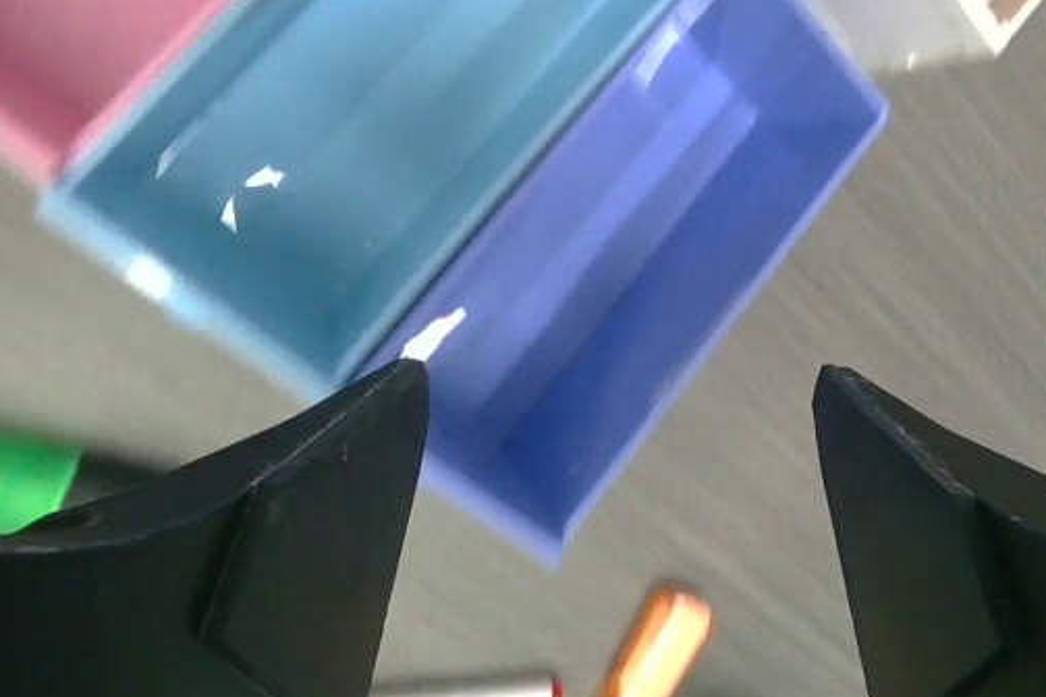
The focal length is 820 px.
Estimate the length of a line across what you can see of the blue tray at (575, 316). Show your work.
True size ≈ 16.7 cm
Edges: (440, 488), (818, 28)
Size in the image = sqrt((818 - 440)^2 + (488 - 28)^2) = 595 px
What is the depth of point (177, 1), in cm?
23.4
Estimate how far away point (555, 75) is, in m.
0.271
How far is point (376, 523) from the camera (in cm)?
11.9
